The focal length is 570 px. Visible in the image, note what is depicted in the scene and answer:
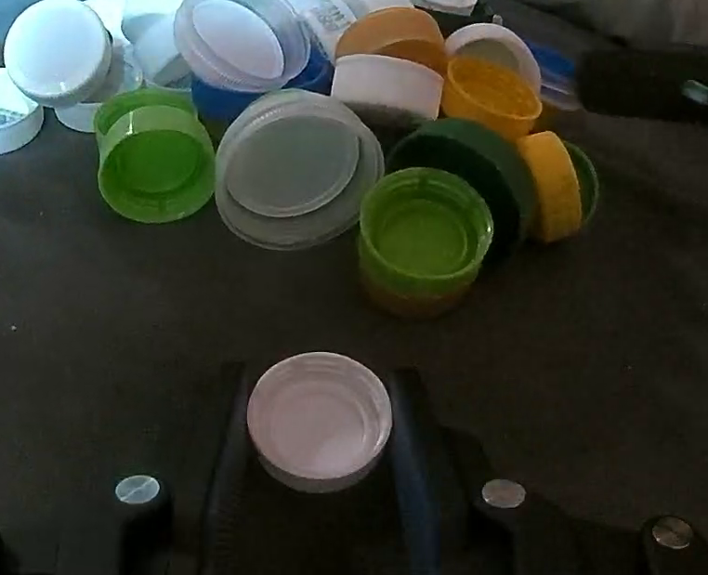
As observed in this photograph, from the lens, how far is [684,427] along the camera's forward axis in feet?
0.414

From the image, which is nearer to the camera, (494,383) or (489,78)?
(494,383)

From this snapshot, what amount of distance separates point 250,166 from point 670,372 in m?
0.120

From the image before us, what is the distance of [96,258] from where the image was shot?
0.414 ft

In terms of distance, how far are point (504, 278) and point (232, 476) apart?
0.089 meters

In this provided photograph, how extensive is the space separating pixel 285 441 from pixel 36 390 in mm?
53

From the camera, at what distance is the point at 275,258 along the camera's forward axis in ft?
0.448

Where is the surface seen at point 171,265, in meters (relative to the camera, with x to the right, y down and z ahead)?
(-0.043, -0.005, 0.130)

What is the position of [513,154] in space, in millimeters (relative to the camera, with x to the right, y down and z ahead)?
(39, -32, 133)

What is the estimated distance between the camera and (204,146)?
0.130 meters

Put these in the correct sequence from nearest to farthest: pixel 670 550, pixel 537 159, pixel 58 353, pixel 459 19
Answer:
pixel 670 550 → pixel 58 353 → pixel 537 159 → pixel 459 19

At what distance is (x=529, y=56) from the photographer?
154 mm

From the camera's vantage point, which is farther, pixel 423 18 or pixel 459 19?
pixel 459 19

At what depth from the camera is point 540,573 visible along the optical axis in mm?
65

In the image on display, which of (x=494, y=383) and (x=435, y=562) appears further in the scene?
(x=494, y=383)

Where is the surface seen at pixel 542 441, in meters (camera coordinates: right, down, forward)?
(0.042, 0.035, 0.120)

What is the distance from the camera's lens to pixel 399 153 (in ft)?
0.450

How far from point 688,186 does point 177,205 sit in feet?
0.581

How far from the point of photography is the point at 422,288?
0.402 feet

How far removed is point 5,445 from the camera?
9.5 cm

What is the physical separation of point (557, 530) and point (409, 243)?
0.072 metres

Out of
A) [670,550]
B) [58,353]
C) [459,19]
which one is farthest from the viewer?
[459,19]

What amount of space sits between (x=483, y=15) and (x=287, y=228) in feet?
0.346
